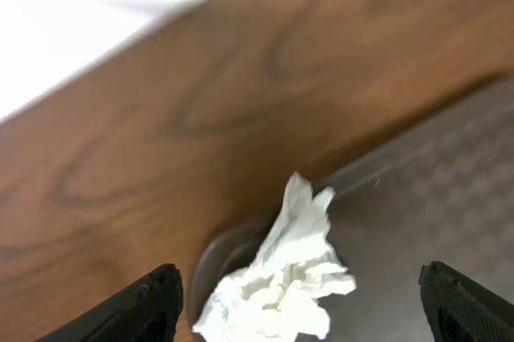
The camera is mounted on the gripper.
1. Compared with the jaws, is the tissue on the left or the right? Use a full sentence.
To center on the tissue, the arm must translate left.
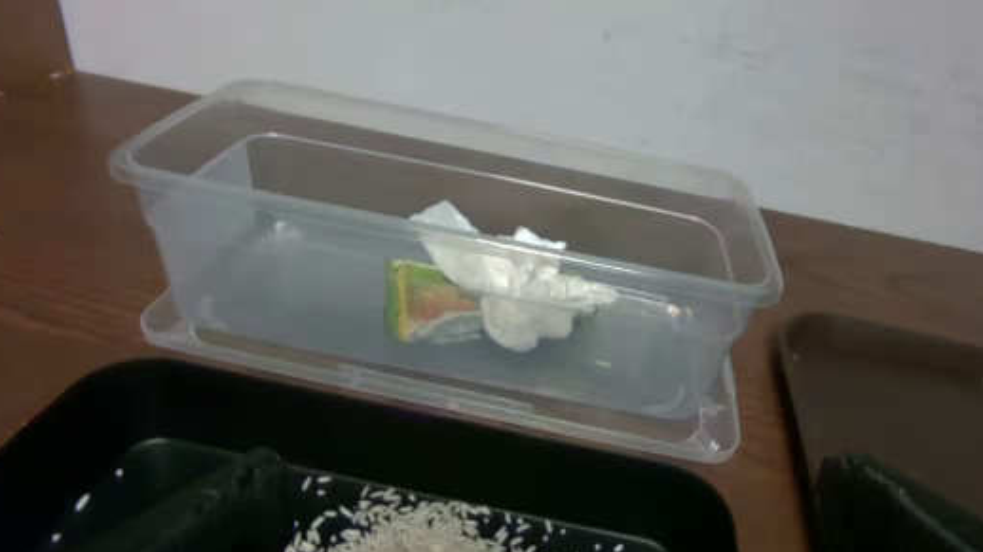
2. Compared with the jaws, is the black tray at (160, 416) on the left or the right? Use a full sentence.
To center on the black tray at (160, 416), the arm must translate left.
